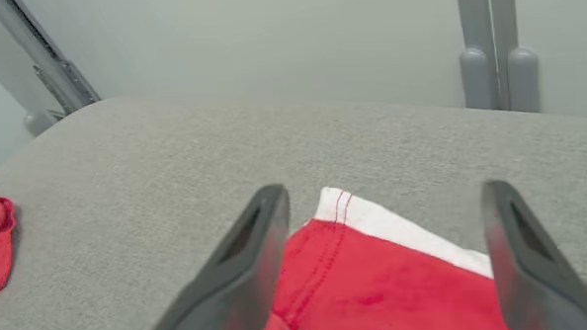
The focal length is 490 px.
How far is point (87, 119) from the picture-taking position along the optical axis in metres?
0.639

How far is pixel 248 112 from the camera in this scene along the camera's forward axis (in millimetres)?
503

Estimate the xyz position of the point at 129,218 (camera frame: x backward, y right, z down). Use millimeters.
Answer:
(-418, -129, 44)

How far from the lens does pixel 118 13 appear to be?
1027 millimetres

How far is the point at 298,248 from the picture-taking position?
0.250 meters

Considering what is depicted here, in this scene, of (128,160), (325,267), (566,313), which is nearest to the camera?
(566,313)

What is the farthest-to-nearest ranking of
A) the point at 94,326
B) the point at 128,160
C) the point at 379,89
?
the point at 379,89, the point at 128,160, the point at 94,326

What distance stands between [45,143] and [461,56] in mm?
542

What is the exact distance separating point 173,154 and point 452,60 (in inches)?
16.61

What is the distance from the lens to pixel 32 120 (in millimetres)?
1035

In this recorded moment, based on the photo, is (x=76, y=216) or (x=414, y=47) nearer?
(x=76, y=216)

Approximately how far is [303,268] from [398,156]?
6.00 inches

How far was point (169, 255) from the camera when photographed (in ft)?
1.203

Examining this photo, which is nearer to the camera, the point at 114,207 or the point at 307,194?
the point at 307,194

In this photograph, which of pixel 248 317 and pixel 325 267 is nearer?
pixel 248 317

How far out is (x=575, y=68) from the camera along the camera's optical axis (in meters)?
0.582

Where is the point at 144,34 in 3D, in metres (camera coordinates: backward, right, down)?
(-1.030, -0.292, -0.263)

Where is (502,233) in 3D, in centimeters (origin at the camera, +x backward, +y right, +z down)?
(-8.9, 4.0, 1.3)

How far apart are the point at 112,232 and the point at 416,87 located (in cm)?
50.5

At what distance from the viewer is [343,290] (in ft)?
0.726

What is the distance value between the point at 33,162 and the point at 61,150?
0.041 metres

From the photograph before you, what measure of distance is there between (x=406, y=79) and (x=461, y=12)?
154mm

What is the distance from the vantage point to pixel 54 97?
1.288m
